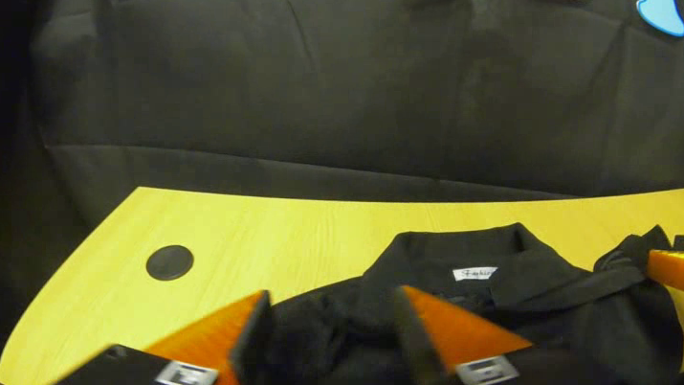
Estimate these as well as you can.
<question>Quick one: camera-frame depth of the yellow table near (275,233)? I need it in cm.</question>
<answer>31.2 centimetres</answer>
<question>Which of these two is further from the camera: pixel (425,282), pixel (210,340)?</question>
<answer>pixel (425,282)</answer>
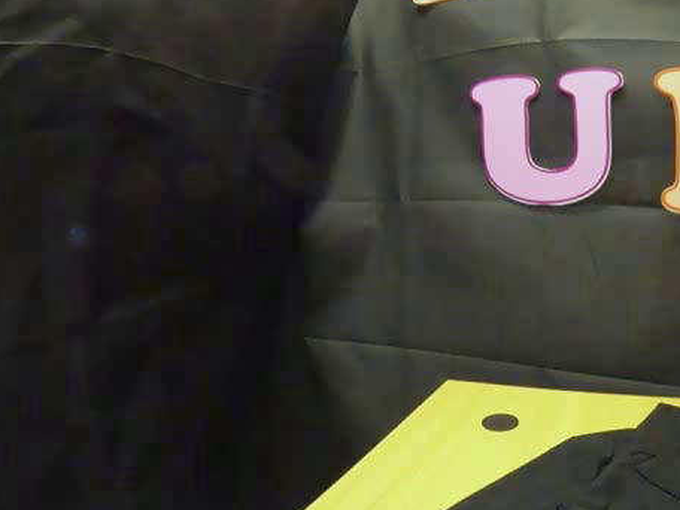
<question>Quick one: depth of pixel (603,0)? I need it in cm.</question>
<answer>70.1 centimetres</answer>
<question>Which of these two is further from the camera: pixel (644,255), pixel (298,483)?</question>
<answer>pixel (298,483)</answer>
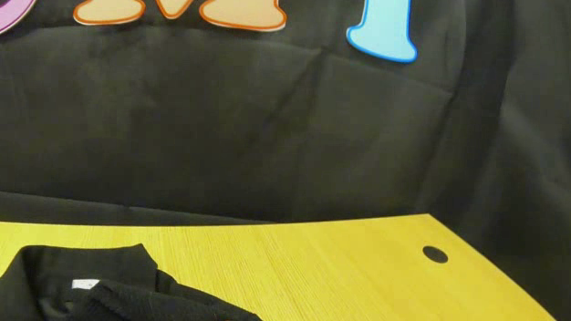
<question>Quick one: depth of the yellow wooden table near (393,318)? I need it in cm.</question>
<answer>28.4 centimetres</answer>
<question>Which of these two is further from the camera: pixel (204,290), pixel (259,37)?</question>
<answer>pixel (259,37)</answer>
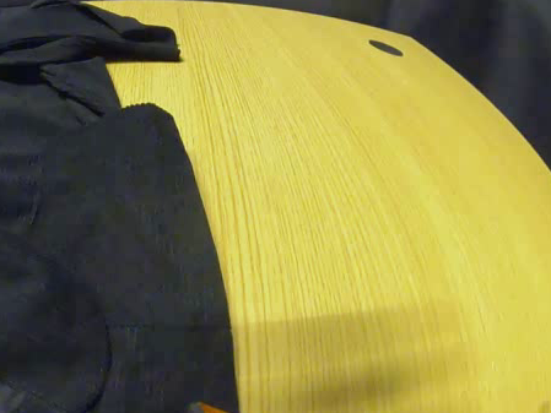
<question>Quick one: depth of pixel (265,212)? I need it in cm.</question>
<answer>25.2 centimetres</answer>
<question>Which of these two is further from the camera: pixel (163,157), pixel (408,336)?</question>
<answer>pixel (163,157)</answer>
